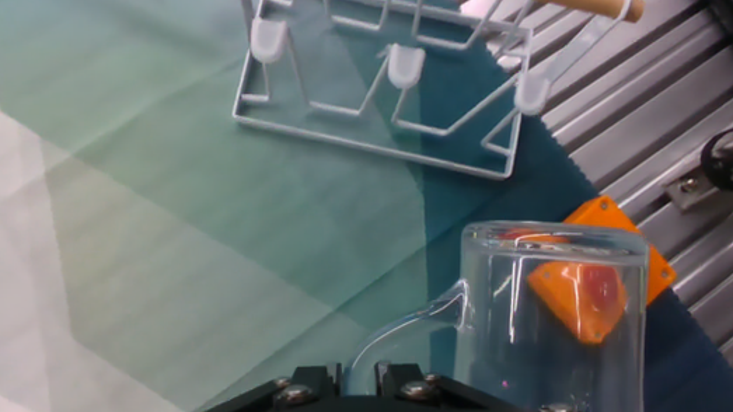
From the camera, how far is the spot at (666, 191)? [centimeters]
53.7 centimetres

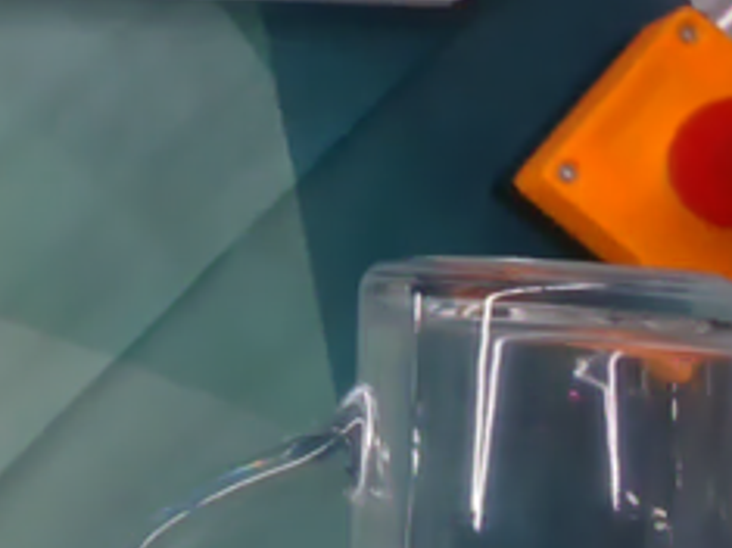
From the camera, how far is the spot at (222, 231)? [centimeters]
49.7 centimetres

